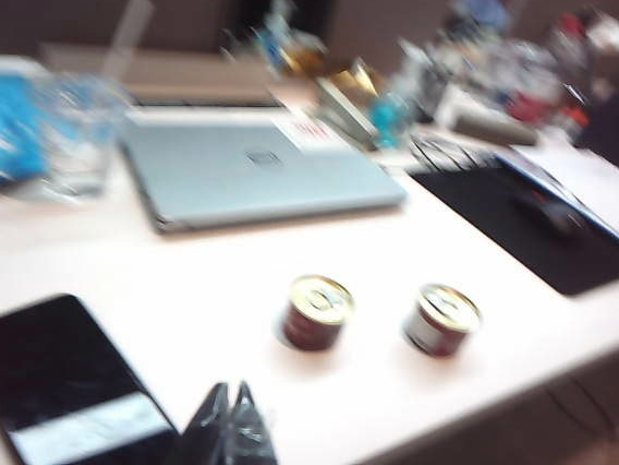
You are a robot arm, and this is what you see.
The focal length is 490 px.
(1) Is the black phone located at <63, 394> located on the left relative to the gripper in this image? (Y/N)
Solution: Y
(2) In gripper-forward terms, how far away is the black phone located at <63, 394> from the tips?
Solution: Looks like 15.1 centimeters.
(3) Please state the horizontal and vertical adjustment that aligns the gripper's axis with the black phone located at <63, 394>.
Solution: The gripper should go 12.9 centimeters to the left and 17.9 centimeters down.
